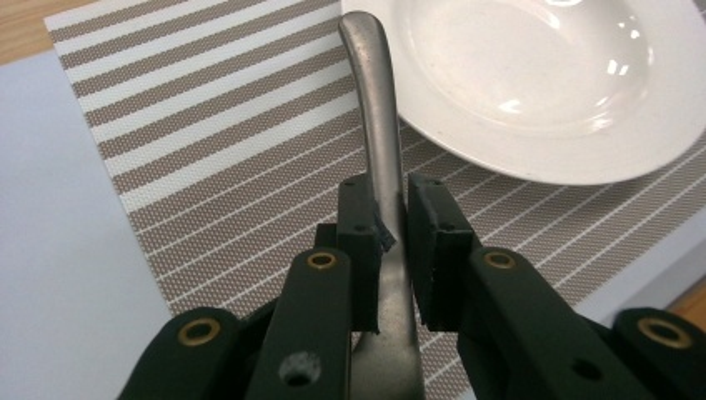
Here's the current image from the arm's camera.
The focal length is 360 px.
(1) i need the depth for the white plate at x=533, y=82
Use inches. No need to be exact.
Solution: 9 in.
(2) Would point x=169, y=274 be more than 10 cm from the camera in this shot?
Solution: Yes
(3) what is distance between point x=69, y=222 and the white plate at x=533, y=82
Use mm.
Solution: They're about 269 mm apart.
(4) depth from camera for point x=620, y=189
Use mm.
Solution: Approximately 207 mm.
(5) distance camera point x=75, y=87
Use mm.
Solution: It's roughly 204 mm from the lens.
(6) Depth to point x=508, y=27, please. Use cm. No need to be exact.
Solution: Close to 24 cm.
